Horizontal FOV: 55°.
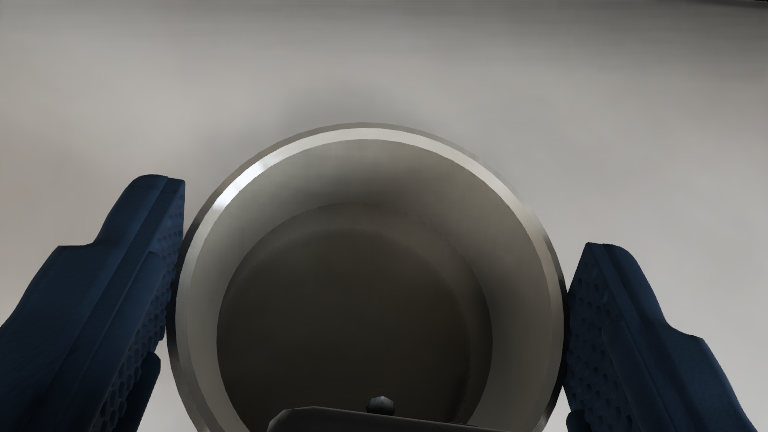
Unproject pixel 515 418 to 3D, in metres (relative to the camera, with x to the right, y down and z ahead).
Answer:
(0.028, 0.043, 0.155)

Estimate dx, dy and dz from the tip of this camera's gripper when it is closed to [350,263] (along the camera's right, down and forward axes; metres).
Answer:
(-0.008, 0.002, 0.033)

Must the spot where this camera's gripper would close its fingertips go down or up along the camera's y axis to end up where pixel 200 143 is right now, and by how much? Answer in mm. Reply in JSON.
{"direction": "up", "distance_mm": 39}

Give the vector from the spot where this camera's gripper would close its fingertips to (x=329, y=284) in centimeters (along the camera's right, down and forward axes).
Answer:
(-1.3, 0.7, 3.1)

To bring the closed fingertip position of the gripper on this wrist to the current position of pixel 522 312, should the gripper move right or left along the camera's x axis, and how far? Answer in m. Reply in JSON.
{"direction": "right", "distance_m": 0.033}

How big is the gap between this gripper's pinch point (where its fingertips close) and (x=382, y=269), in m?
0.034

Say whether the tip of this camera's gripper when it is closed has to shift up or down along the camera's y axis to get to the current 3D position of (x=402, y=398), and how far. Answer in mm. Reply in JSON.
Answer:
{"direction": "down", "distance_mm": 35}

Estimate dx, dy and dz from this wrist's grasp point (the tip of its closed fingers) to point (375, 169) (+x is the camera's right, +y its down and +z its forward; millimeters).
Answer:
(-1, -22, 20)

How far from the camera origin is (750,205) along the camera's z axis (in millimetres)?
316

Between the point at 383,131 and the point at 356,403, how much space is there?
0.068 meters

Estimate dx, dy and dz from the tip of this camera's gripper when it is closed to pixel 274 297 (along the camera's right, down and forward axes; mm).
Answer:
(-27, 10, 28)

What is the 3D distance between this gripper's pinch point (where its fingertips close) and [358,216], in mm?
39

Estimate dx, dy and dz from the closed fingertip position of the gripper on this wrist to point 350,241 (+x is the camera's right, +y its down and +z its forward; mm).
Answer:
(-8, -4, 35)

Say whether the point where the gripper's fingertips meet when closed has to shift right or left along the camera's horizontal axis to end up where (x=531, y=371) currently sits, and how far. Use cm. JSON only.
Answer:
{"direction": "right", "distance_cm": 3.3}

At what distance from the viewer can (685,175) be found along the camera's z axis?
0.316m

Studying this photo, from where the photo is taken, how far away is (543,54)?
0.324 meters

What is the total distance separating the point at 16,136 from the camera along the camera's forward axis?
27.9cm

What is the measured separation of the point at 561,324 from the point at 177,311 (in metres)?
0.079

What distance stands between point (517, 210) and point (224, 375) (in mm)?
81

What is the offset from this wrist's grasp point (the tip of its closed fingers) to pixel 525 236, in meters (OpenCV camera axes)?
(0.032, -0.006, 0.005)
